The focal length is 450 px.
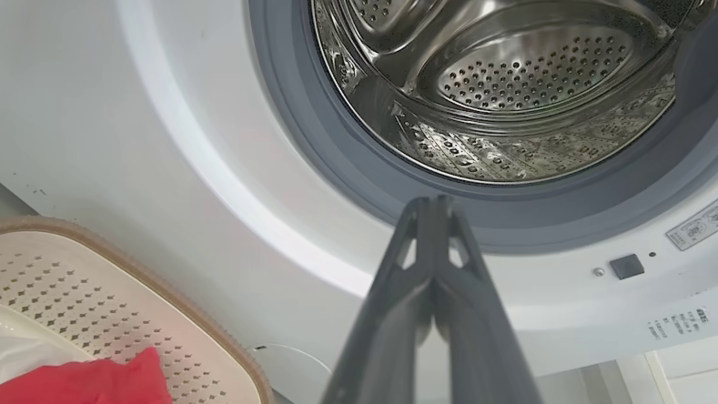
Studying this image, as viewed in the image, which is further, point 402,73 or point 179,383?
point 402,73

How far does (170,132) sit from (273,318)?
0.729 feet

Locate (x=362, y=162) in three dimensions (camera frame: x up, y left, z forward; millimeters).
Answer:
(33, -4, 382)

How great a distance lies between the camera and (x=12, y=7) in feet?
1.116

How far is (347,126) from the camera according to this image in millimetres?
406

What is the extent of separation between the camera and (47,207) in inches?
18.78

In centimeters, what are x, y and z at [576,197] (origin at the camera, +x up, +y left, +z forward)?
(0.3, -18.2, 35.2)

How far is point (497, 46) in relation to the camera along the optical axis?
645mm

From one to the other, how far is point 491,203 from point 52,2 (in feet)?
1.175

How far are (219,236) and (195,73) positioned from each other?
0.148 meters

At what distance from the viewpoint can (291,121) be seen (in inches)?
14.00

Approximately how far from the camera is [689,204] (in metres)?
0.296

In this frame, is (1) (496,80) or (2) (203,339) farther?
(1) (496,80)

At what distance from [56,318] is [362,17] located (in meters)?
0.528

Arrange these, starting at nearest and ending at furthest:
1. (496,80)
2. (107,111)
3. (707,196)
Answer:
1. (707,196)
2. (107,111)
3. (496,80)

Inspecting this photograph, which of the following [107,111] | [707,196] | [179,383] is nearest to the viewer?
[707,196]

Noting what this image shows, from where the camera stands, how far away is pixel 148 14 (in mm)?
328

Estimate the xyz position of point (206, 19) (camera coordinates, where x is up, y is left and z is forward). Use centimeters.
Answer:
(12.6, 10.4, 32.4)

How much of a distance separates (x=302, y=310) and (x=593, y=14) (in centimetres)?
54.5

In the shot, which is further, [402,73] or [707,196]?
[402,73]

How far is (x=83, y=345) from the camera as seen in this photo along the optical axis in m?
0.483

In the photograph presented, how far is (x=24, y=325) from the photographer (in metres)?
0.466

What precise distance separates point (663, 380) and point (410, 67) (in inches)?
65.24
